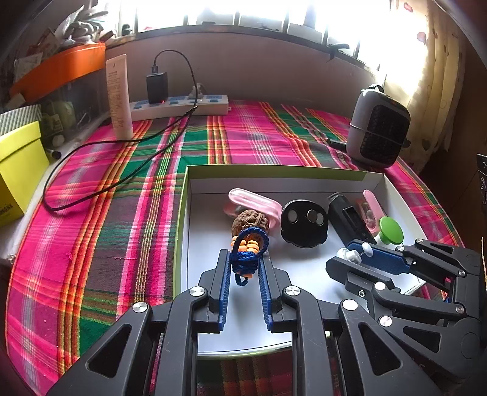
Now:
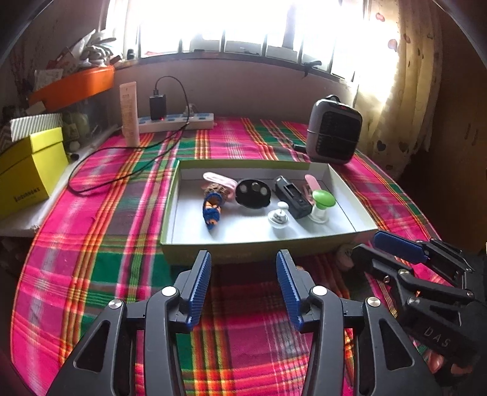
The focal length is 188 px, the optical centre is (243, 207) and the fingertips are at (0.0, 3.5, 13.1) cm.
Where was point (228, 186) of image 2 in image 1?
[269, 213]
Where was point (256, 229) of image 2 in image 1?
[312, 282]
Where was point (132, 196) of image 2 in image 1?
[119, 222]
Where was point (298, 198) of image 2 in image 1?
[361, 231]
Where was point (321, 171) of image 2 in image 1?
[373, 183]
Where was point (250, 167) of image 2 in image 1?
[290, 177]
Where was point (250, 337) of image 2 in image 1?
out of view
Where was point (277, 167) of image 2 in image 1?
[324, 177]
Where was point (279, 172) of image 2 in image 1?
[329, 184]
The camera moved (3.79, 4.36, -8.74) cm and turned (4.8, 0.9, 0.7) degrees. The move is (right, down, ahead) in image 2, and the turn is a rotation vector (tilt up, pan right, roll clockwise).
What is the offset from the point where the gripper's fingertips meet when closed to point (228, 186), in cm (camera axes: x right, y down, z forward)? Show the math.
Same point in image 1: (269, 213)
Lens distortion: small
Without the rotation = (269, 213) rotated by (-4.8, -0.9, -0.7) degrees = (266, 229)
Shift in y = 229 − 186 = 43 px
Pixels from centre = 229 − 207 = 22 px
Depth = (focal length × move down − pixels from centre × move ahead) ÷ shift = (188 × 4.36 − 22 × (-8.74)) ÷ 43 = (819.68 − (-192.28)) ÷ 43 = 1011.96 ÷ 43 = 23.5 cm
Right of the camera = (x − centre x) × depth ÷ focal length = (228 − 243) × 23.5 ÷ 188 = -1.9 cm
Down from the camera = (y − centre y) × depth ÷ focal length = (186 − 207) × 23.5 ÷ 188 = -2.6 cm
Offset = (right, down, depth) − fingertips = (-1.9, -2.6, 23.5) − (0.0, 3.5, 13.1) = (-1.9, -6.1, 10.4) cm
Between the fingers? no
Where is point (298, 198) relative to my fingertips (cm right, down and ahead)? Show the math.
Same point in image 1: (361, 231)
Lens distortion: too large to triangulate
Estimated depth ≈ 23.5 cm
Right of the camera ≈ 7.1 cm
Down from the camera ≈ -1.1 cm
Offset = (right, down, depth) − fingertips = (7.1, -1.1, 23.5) − (0.0, 3.5, 13.1) = (7.1, -4.6, 10.4) cm
Between the fingers? no
